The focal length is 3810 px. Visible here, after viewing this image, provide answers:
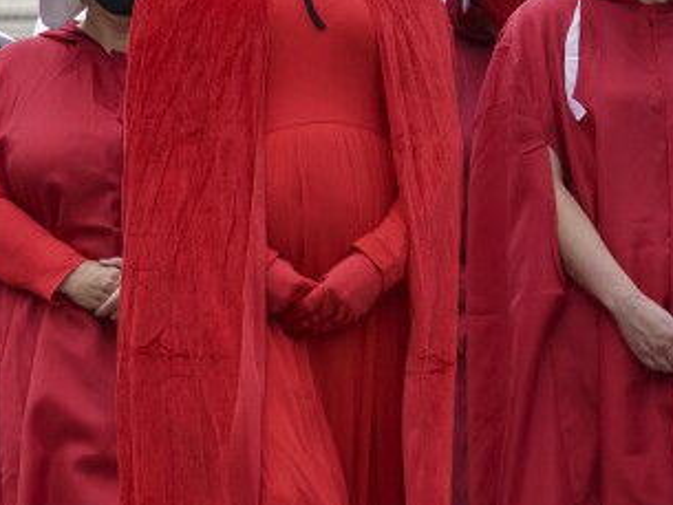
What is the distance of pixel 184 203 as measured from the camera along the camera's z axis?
6921 mm

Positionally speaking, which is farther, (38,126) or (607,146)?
(38,126)

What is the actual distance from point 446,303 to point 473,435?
0.80 feet

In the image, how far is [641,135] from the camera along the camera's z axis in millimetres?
6786

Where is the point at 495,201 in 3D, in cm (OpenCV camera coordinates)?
(29, -9, 687)

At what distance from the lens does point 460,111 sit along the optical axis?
7.91 m

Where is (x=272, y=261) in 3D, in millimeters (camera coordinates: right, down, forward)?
(-115, 16, 6818)

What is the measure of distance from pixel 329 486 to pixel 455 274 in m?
0.51

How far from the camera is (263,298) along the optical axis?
6784 millimetres

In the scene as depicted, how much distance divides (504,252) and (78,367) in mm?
1372

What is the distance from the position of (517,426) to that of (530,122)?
21.7 inches

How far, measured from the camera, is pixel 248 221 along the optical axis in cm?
686

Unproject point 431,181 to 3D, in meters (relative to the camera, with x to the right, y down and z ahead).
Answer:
(0.17, -0.13, 6.92)

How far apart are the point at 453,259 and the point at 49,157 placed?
161cm

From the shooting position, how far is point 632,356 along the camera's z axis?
22.0 ft

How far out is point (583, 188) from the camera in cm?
683

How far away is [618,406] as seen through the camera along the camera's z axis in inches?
263

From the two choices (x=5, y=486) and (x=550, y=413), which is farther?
(x=5, y=486)

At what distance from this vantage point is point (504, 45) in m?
6.94

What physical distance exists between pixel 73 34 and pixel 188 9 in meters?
1.54
